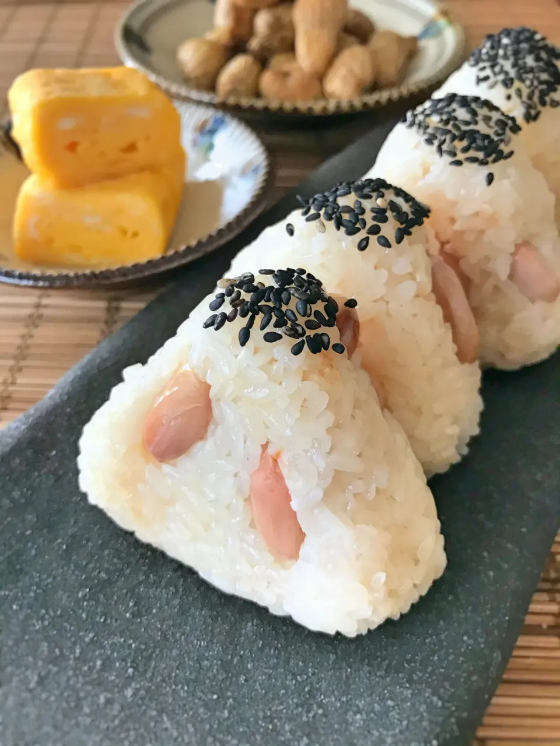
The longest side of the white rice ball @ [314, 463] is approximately seven centimetres.
